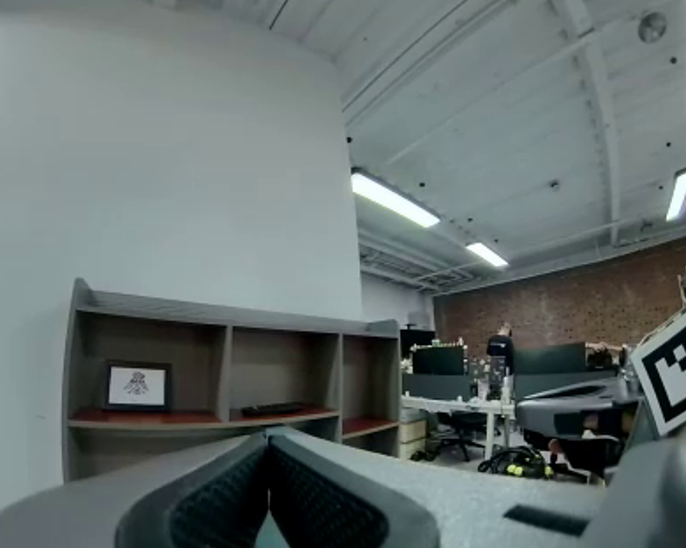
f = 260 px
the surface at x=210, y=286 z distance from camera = 0.62m
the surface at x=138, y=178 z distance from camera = 0.55m
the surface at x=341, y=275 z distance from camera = 0.95m
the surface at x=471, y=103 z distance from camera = 1.82m
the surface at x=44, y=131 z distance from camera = 0.39m
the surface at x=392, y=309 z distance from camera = 4.84m
